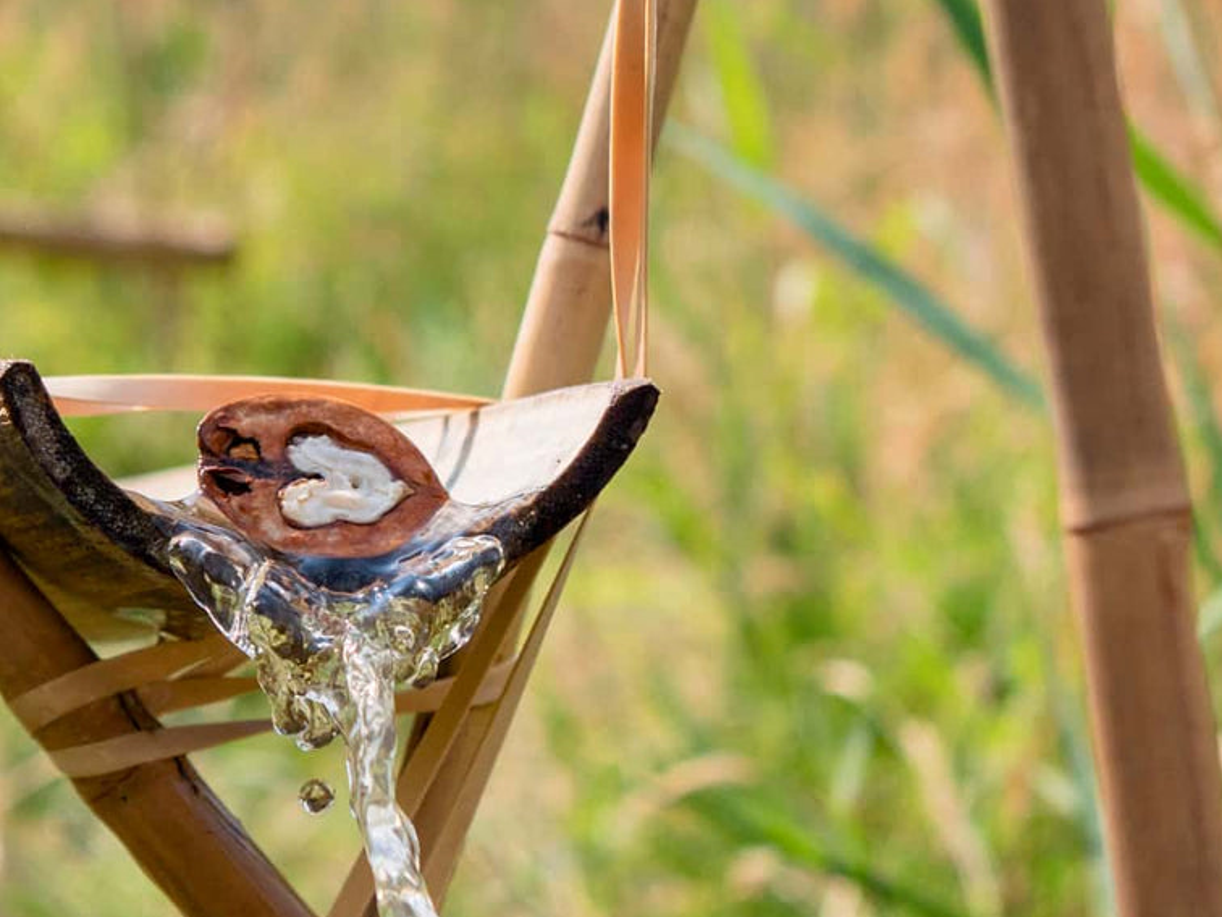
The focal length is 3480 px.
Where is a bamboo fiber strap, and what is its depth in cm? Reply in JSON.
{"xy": [233, 385], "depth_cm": 52.8}
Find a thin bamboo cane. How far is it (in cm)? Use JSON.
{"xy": [537, 366], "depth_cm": 56.4}
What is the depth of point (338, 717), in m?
0.501
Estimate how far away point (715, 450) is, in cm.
158.1
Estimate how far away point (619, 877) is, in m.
1.431
